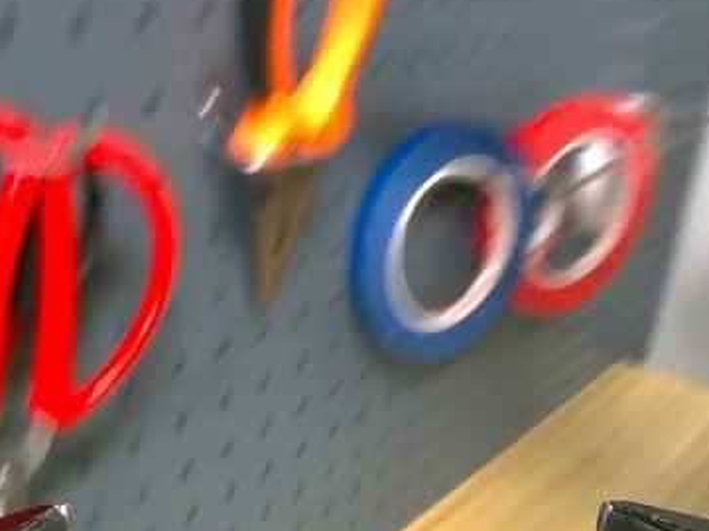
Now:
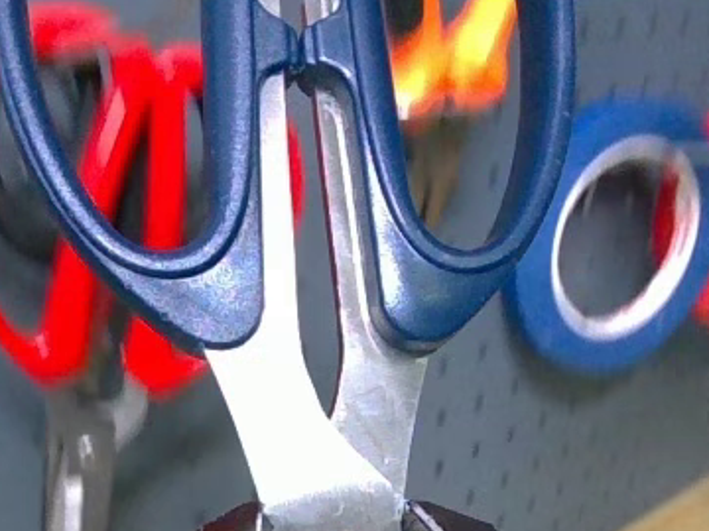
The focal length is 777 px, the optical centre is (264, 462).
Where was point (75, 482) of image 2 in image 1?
out of view
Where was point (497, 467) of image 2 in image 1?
[351, 444]
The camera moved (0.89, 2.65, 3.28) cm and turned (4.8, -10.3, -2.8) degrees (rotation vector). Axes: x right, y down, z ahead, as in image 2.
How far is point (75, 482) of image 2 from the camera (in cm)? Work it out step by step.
Same point in image 1: out of view, so can't triangulate
Depth by eye ≈ 20.9 cm
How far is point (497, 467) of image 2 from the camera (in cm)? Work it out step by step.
Same point in image 1: (351, 444)
Lens distortion: small
Without the rotation = (351, 444) rotated by (-4.8, 10.3, 2.8) degrees = (496, 518)
Shift in y = 518 - 467 = 51 px
Pixels from centre = 518 - 462 = 56 px
Depth = (focal length × move down - pixels from centre × move ahead) / shift = (777 × 2.65 - 56 × 3.28) / 51 = (2059.05 - 183.68) / 51 = 1875.37 / 51 = 36.8 cm
